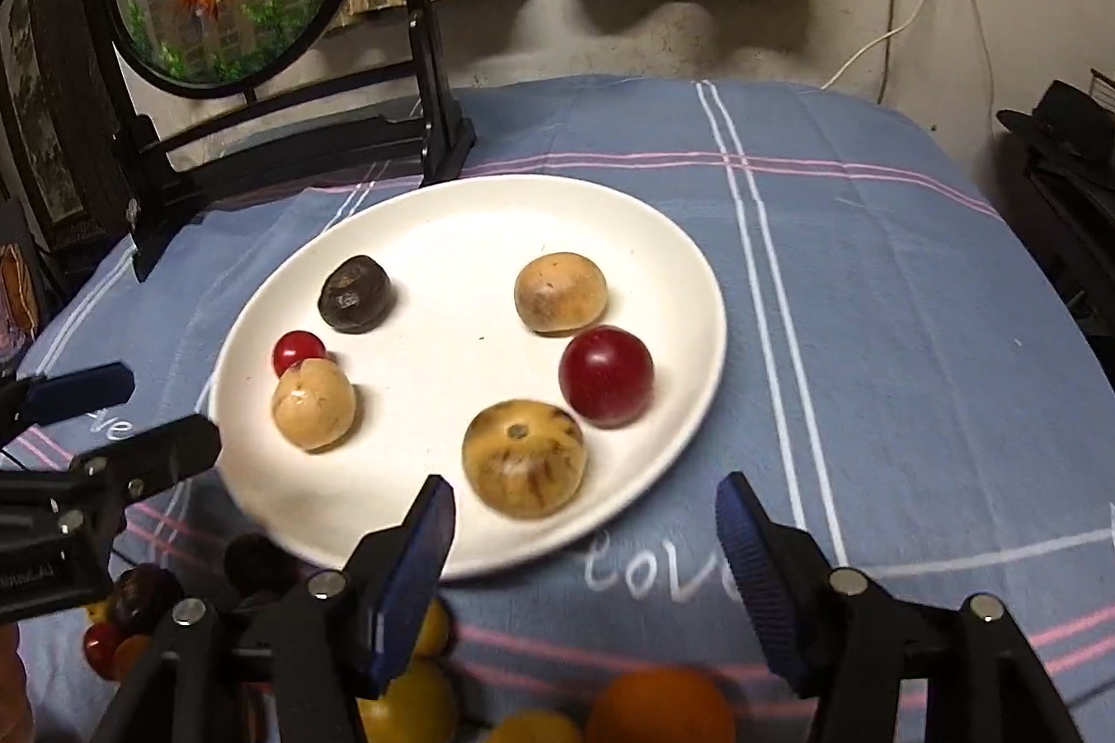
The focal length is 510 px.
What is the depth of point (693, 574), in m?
0.166
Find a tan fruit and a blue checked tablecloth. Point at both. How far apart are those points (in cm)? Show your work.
Tan fruit: pixel (525, 458), depth ~ 16.6 cm
Blue checked tablecloth: pixel (883, 312), depth ~ 23.3 cm
Gap across the image ~ 18.4 cm
Depth gap = 23.3 - 16.6 = 6.7 cm
Straight-line distance = sqrt(gap across the image**2 + depth gap**2) = sqrt(18.4**2 + 6.7**2) = 19.6 cm
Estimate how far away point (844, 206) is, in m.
0.295
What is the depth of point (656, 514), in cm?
18.4
